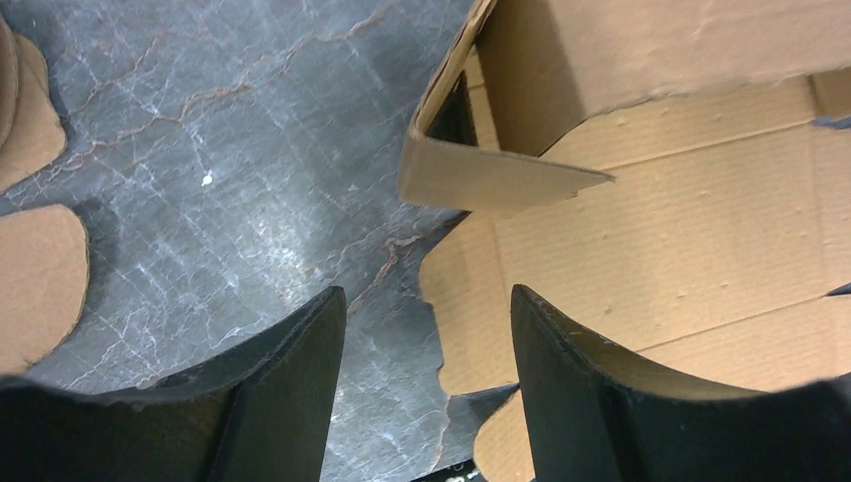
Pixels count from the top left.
The forward distance from the fingertips along the gripper's axis to the cardboard at <42, 233> is 2.3 centimetres.
The TCP must translate sideways to align with the cardboard at <42, 233>, by 14.1 centimetres left.
With respect to the fingers, the box at <654, 97> is located on the right.
The scene depth at the box at <654, 97> is 9.4 centimetres.
